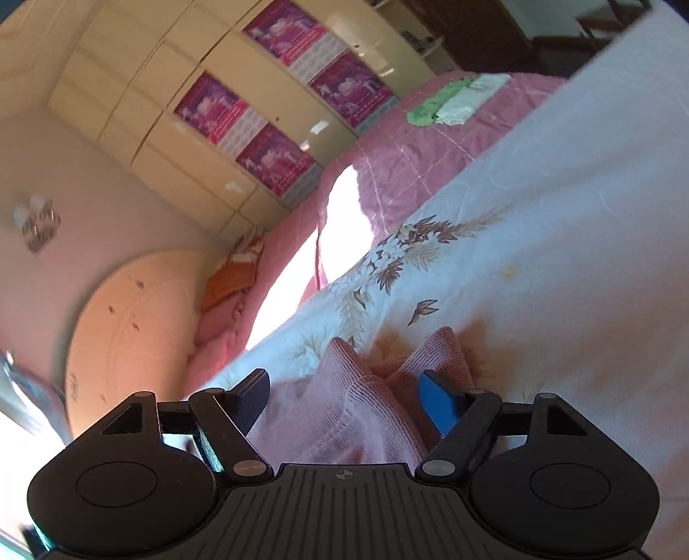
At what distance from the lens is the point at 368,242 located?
83.2cm

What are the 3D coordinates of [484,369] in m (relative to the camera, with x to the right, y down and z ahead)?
(0.068, 0.035, 0.143)

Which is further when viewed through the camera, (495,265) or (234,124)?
(234,124)

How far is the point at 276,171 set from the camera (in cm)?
215.3

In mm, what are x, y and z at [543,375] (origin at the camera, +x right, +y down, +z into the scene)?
(87, 34, 118)

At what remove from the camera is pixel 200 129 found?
187.5 centimetres

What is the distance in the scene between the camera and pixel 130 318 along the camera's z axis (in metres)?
1.363

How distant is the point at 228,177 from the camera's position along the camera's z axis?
6.992 ft

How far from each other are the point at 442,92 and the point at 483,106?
343mm

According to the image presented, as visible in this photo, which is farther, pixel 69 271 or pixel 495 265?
pixel 69 271

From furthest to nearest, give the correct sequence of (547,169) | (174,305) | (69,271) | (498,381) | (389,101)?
(389,101)
(174,305)
(69,271)
(547,169)
(498,381)

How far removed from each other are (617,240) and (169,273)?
6.688ft

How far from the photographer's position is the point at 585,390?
0.099m

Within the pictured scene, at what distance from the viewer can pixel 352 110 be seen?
6.327ft

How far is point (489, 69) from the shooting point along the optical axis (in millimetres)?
2012

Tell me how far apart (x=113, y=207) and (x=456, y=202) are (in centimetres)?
224.7

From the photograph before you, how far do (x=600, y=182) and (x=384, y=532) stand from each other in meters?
0.199

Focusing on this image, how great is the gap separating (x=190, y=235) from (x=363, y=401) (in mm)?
2372

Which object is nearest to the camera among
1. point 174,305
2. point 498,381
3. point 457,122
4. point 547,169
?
point 498,381

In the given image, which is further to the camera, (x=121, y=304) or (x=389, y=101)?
(x=389, y=101)

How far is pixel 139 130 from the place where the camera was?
1764 mm

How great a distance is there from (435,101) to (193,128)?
5.558ft

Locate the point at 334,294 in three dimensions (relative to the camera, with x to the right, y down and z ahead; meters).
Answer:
(-0.009, -0.003, 0.285)
